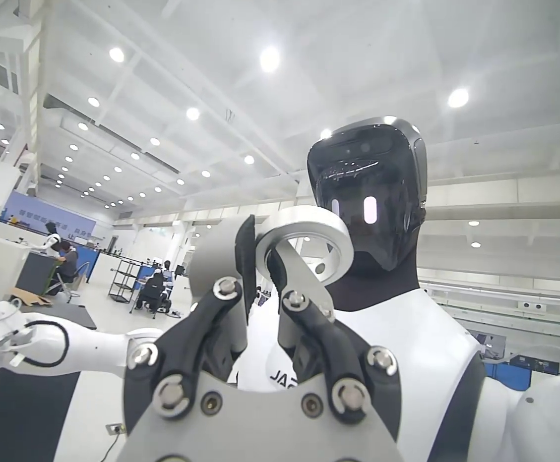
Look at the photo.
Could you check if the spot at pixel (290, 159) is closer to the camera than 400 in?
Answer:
Yes.
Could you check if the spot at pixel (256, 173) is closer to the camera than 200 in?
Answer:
No.
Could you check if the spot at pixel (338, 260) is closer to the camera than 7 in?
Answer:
Yes.
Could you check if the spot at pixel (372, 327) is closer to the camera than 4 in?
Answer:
No.
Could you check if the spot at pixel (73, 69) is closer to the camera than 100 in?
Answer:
No.
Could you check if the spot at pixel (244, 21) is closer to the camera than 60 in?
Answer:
No.
